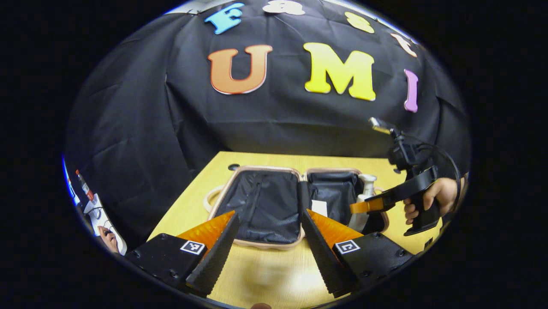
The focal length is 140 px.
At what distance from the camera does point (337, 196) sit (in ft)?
1.26

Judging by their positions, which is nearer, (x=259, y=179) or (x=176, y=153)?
(x=259, y=179)

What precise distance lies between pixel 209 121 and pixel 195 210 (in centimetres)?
45.3

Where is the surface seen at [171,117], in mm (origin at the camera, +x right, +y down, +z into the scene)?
(-536, -228, 538)

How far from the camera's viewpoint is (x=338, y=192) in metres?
0.40

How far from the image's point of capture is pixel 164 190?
0.55 m

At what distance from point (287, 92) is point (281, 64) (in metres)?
0.15

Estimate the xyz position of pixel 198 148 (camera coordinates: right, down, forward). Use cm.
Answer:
(-41.4, -4.9, 66.7)

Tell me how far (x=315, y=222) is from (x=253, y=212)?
0.23 metres

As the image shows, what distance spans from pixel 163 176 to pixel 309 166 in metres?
0.74

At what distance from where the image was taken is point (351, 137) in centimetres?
55.4

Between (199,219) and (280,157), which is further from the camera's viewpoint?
(280,157)

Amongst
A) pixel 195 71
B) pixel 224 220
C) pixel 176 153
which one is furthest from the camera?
pixel 176 153

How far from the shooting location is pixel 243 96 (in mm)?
516

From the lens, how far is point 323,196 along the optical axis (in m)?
0.39

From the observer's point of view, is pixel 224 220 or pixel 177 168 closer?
pixel 224 220

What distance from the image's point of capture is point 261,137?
0.60 metres

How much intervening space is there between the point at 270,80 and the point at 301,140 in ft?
1.06

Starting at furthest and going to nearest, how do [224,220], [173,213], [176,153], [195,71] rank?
[176,153], [195,71], [173,213], [224,220]

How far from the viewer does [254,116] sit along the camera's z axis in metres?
0.55

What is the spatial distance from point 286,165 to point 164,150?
624mm

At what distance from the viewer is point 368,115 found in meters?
0.48

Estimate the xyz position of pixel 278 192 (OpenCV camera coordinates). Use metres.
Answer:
(0.014, 0.118, 0.372)
